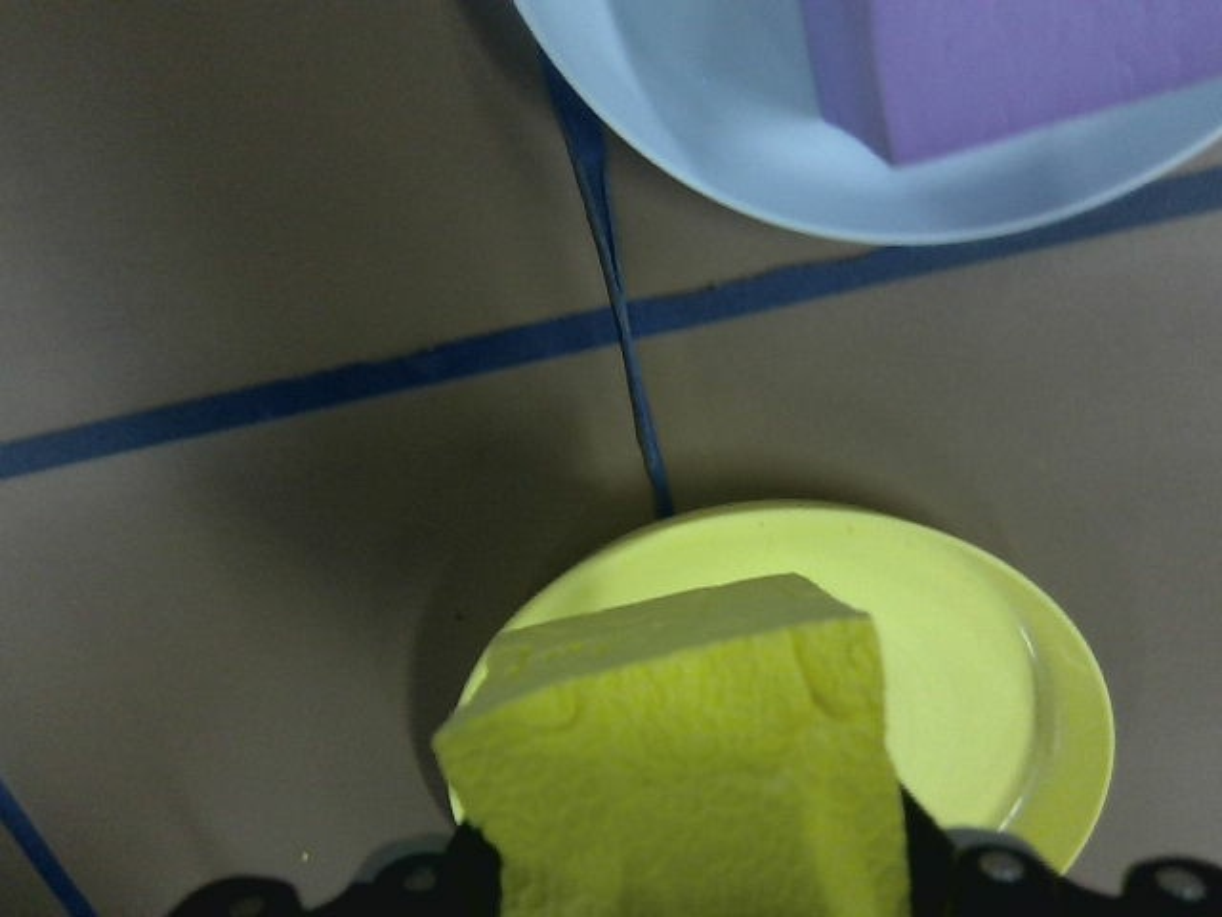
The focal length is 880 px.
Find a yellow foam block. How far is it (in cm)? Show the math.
Pixel: (663, 755)
Endpoints: (448, 778), (882, 742)
Apparent size = √((882 - 448)² + (778 - 742)²) = 435 px
True size ≈ 6.1 cm
Distance from the camera = focal length · true size / apparent size = 880 · 6.1 / 435 = 12.3 cm
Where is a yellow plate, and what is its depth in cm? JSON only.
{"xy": [999, 707], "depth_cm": 27.1}
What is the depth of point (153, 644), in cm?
26.7
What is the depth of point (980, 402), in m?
0.235
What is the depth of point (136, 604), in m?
0.262
